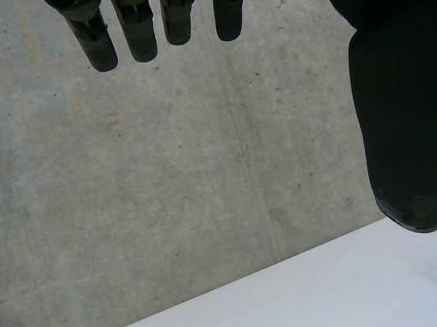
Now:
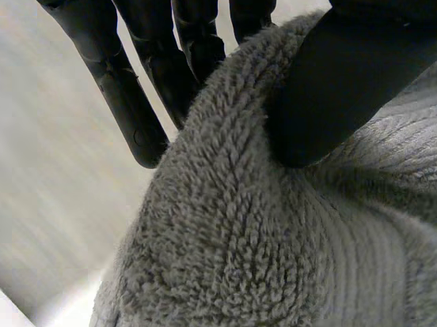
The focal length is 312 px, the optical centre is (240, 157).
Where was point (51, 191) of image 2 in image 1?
[69, 258]
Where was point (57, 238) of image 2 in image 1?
[60, 303]
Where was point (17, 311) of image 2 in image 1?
out of view
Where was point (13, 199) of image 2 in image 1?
[35, 259]
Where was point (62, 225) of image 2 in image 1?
[68, 292]
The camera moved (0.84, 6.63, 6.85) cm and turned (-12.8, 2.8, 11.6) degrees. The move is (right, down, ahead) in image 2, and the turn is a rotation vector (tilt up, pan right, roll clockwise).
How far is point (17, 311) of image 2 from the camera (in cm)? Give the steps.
In image 1: out of view, so can't triangulate
Depth ≈ 54.0 cm
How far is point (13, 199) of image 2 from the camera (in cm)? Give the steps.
In image 1: (35, 259)
Lens distortion: small
With the camera's turn undone = (35, 259) rotated by (12.8, -2.8, -11.6) degrees = (43, 227)
Disparity in x = 43 - 13 = 30 px
Pixels from centre = 43 - 240 = -197 px
Depth = (focal length × move right - pixels from centre × move ahead) / disparity = (312 × 0.84 - (-197) × 6.85) / 30 = (262.08 - (-1349.45)) / 30 = 1611.53 / 30 = 53.7 cm
